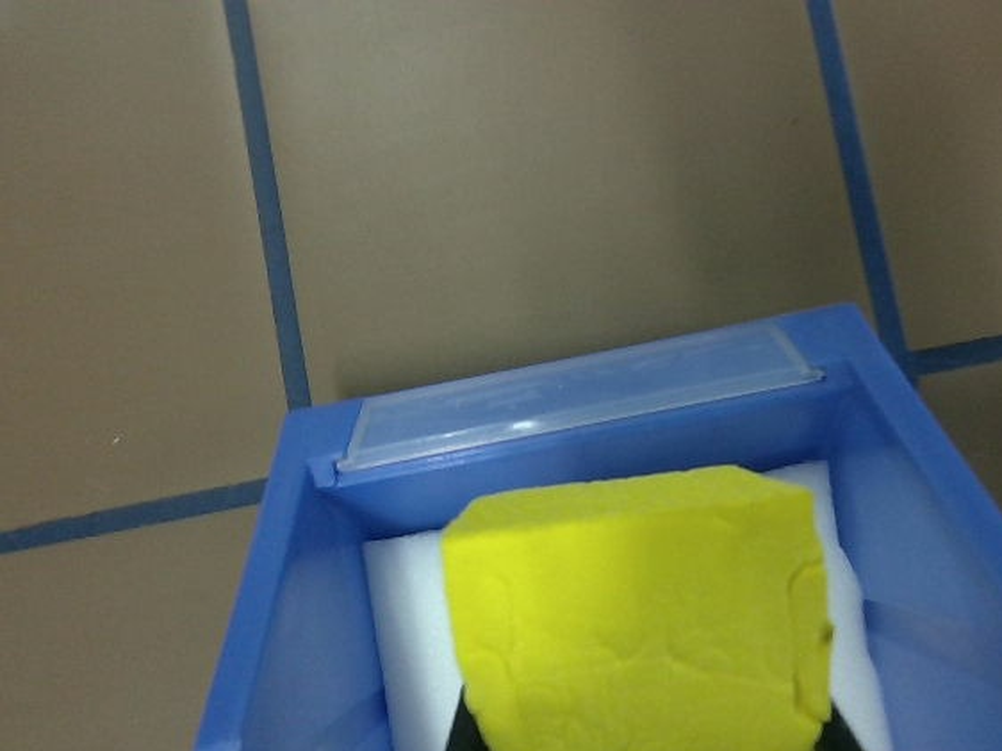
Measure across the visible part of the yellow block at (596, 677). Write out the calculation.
Actual span: about 5.8 cm
Edge pixels: (465, 691), (827, 654)
Apparent span = sqrt((827 - 465)^2 + (691 - 654)^2) = 364 px
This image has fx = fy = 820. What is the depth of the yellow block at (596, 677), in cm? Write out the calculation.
Depth = focal length * actual span / apparent span = 820 * 5.8 / 364 = 13.1 cm
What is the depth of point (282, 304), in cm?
33.7
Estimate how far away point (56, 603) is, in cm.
33.2
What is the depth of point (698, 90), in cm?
33.7
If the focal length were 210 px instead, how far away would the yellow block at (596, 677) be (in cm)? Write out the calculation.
Depth = focal length * actual span / apparent span = 210 * 5.8 / 364 = 3.3 cm
